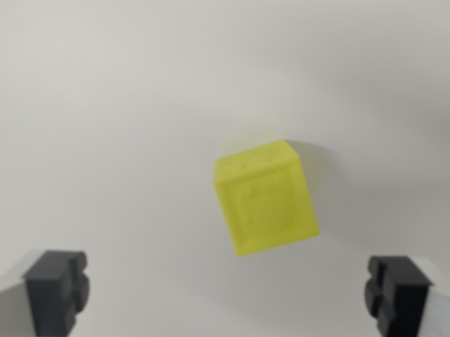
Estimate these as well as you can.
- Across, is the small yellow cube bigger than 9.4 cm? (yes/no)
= no
